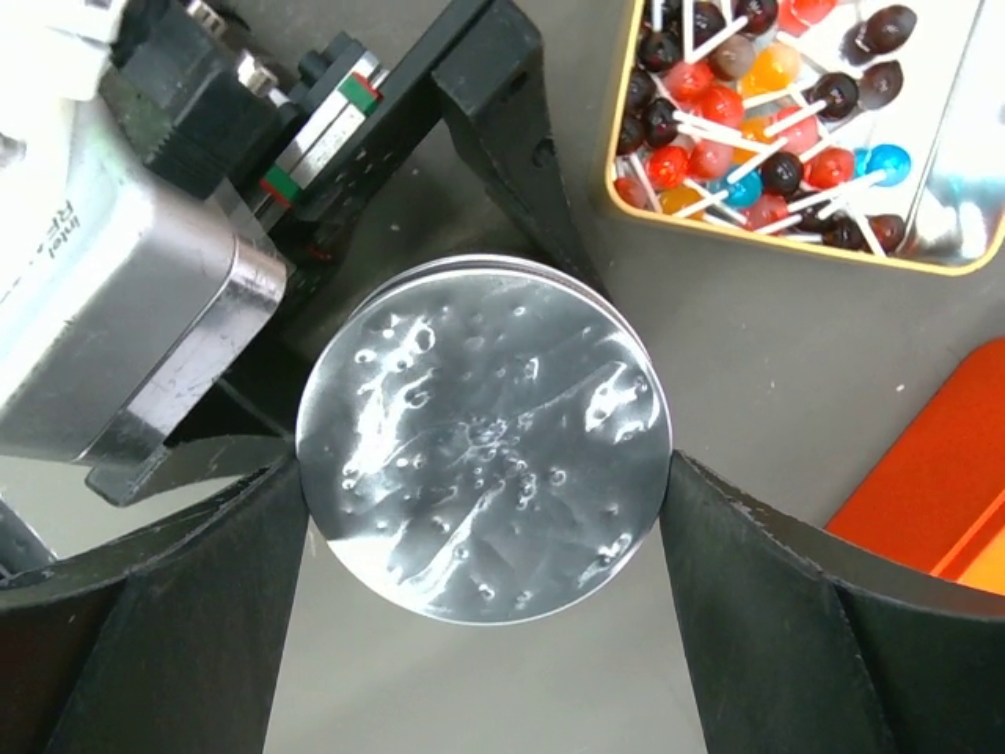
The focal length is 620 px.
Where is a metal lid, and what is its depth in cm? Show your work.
Location: (482, 428)
Opposite edges: (373, 588), (598, 296)
Span in pixels = sqrt((598 - 373)^2 + (588 - 296)^2) = 369 px
Real span ≈ 8.4 cm
Depth = focal length * real span / span in pixels = 620 * 8.4 / 369 = 14.1 cm
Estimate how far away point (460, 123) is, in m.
0.13
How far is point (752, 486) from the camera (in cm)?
25.1
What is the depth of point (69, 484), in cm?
24.4
